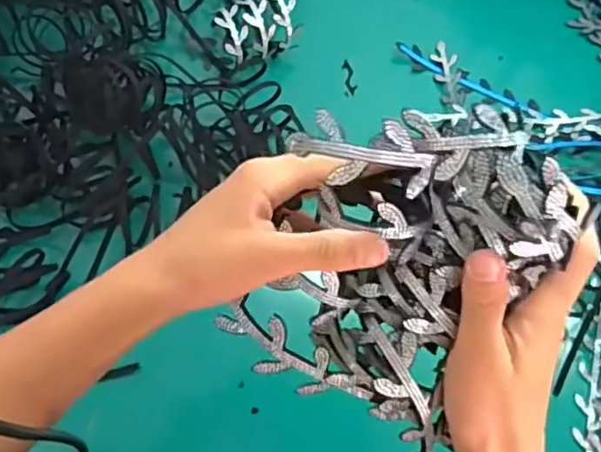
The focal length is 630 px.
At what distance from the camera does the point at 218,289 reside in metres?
0.294

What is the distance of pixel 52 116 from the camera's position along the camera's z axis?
0.667m

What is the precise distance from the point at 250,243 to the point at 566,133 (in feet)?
1.729

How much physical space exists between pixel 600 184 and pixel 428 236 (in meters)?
0.463

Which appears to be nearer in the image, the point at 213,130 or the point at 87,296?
the point at 87,296

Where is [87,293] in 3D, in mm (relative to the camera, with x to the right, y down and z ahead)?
(-105, 33, 308)

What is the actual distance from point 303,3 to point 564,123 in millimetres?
384

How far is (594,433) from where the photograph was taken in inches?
23.42

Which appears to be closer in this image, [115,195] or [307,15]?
[115,195]

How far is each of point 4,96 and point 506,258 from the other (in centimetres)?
54.9

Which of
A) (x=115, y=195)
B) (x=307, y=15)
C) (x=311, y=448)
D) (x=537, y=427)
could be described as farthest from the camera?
(x=307, y=15)

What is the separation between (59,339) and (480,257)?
20.1 cm

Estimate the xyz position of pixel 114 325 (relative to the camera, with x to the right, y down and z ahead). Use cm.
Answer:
(-9.0, 4.8, 30.4)

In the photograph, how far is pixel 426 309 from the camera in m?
0.305

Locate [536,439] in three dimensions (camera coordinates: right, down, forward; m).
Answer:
(0.113, 0.102, 0.316)

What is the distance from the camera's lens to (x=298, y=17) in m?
0.869

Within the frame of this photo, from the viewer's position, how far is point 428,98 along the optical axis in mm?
714

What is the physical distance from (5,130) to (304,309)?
43.9 centimetres

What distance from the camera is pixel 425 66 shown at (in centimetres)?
74.1

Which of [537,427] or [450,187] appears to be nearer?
[450,187]

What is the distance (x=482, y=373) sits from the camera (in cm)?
29.4

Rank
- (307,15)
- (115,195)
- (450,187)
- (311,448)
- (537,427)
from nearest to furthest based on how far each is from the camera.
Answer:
(450,187), (537,427), (115,195), (311,448), (307,15)

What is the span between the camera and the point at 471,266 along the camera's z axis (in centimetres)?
27.8
